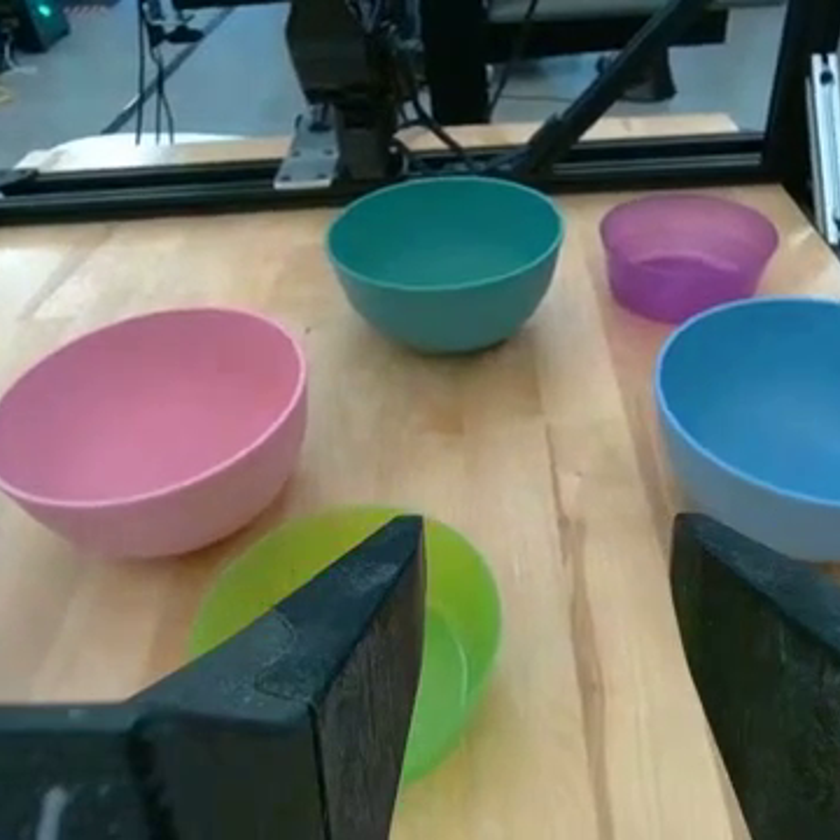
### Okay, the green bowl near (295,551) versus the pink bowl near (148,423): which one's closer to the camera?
The green bowl.

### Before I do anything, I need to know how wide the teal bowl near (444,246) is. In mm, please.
Approx. 138 mm.

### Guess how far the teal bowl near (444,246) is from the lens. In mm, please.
Approx. 527 mm.

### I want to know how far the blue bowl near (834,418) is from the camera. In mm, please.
Approx. 390 mm.

